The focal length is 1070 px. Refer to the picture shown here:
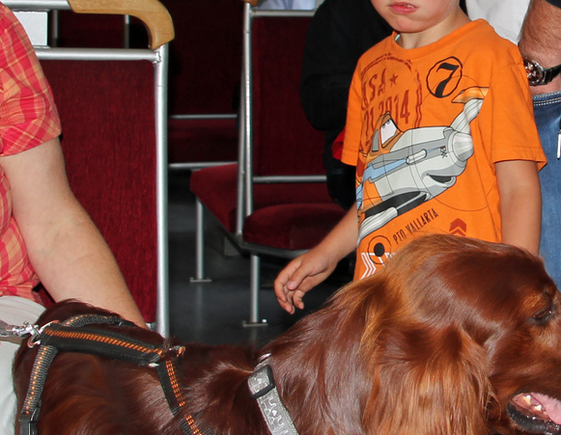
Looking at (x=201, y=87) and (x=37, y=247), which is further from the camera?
(x=201, y=87)

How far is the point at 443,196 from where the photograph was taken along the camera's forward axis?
5.79 ft

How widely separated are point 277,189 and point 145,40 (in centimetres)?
369

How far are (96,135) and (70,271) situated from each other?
0.56 meters

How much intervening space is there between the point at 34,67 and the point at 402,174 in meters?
0.71

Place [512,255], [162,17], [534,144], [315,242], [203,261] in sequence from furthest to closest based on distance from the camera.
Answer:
[203,261], [315,242], [162,17], [534,144], [512,255]

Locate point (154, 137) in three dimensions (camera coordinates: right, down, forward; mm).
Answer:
(-288, -183, 2460)

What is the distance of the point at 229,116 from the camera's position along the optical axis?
5.98 metres

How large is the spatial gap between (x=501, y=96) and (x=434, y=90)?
0.38ft

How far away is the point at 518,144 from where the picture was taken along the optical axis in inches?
67.3

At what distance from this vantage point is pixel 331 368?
1305mm

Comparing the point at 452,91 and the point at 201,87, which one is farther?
the point at 201,87

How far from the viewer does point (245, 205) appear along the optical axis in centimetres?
420

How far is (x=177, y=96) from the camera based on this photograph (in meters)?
5.93

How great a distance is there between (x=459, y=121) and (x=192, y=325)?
2.89 m

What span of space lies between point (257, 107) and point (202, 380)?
111 inches

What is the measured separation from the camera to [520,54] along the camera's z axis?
1821 millimetres

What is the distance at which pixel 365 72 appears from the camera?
78.1 inches

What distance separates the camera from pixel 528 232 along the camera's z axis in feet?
5.60

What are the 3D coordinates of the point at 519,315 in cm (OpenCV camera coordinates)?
(30, 13, 137)

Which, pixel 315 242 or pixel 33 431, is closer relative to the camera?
pixel 33 431

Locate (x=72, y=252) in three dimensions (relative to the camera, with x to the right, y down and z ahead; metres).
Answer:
(-0.38, 0.06, 1.95)

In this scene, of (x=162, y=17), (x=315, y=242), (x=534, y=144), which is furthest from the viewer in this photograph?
(x=315, y=242)
